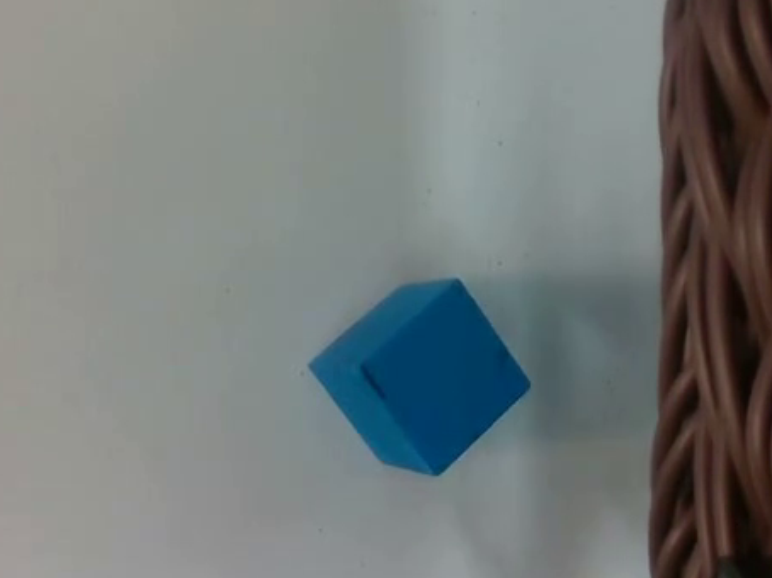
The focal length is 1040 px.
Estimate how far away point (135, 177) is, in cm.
35.7
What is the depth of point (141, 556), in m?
0.358
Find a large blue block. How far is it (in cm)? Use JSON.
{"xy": [420, 374], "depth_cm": 35.2}
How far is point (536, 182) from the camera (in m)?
0.429
